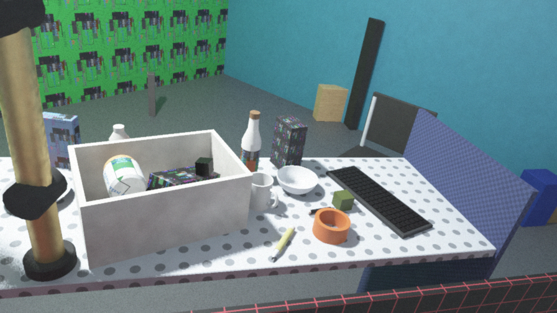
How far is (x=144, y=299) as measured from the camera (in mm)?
1837

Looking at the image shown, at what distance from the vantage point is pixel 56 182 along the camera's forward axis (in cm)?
72.6

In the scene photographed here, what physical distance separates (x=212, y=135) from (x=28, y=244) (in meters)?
0.515

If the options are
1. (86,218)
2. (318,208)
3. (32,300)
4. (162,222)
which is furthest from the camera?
(32,300)

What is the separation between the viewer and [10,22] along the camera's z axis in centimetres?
52.9

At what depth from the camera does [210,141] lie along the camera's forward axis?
3.649 feet

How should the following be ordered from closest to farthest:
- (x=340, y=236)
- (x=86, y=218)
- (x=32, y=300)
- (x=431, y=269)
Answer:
(x=86, y=218)
(x=340, y=236)
(x=431, y=269)
(x=32, y=300)

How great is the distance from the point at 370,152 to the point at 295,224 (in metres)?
1.621

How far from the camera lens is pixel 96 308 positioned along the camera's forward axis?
175.7cm

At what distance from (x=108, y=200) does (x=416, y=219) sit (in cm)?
84.0

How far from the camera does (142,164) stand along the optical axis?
103.7 centimetres

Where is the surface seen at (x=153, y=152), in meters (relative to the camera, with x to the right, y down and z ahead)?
(-0.344, -0.011, 1.035)

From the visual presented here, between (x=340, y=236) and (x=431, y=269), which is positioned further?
(x=431, y=269)

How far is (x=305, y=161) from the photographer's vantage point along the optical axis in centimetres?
136.9

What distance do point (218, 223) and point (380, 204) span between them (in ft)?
1.690

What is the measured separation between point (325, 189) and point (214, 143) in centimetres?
39.2

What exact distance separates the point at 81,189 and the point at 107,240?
0.398 ft

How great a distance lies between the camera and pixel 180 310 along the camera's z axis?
181.3cm

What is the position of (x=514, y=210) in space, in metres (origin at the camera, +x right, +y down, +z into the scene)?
(0.640, 0.147, 1.021)

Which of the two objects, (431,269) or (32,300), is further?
(32,300)

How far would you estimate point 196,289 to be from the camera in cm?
193.0

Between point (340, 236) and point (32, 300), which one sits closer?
point (340, 236)

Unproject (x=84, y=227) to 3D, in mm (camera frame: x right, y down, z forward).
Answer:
(-393, 144, 762)
